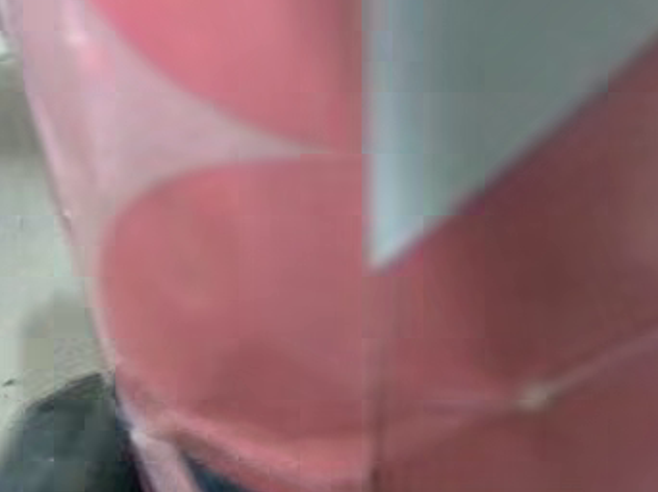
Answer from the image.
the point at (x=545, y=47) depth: 0.044 m
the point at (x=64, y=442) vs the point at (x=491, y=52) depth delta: 0.022 m
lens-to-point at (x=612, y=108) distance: 0.045 m
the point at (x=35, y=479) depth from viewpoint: 0.063 m
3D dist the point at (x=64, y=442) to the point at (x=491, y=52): 0.049 m
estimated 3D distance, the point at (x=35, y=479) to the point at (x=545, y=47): 0.052 m
